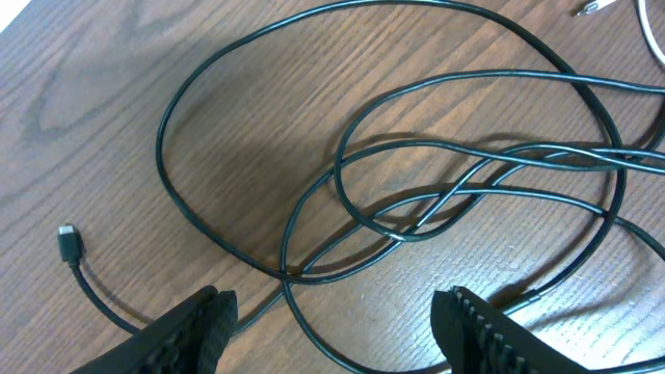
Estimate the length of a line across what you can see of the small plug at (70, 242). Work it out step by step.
Actual size ≈ 2.9 cm
Opposite edges: (70, 224), (70, 264)
Size in pixels = 264 - 224 = 40 px
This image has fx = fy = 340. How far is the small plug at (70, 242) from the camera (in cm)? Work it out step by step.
Distance from the camera = focal length × actual size / size in pixels = 340 × 2.9 / 40 = 24.6 cm
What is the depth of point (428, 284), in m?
0.21
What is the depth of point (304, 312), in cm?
21.6
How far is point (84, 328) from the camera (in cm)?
23.5
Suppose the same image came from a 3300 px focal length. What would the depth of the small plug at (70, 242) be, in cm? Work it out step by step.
Distance from the camera = focal length × actual size / size in pixels = 3300 × 2.9 / 40 = 239.2 cm
